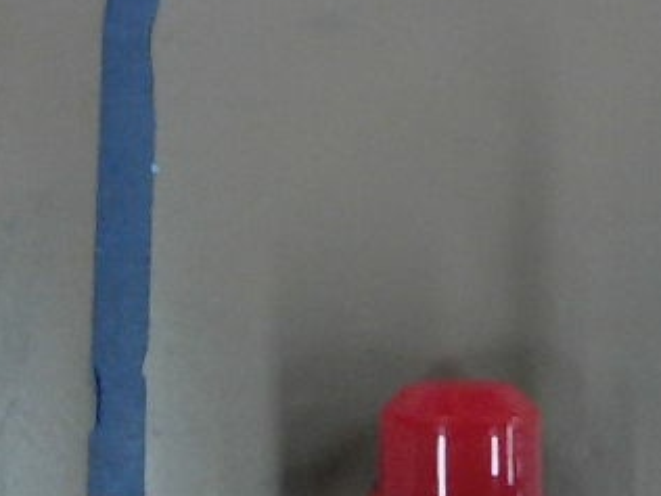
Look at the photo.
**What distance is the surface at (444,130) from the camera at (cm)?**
Estimated at 17.9 cm.

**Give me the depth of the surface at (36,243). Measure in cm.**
I'd say 18.1 cm.

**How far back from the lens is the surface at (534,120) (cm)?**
That's 17.8 cm.

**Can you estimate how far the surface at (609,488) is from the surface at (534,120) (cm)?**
6.9 cm or so.

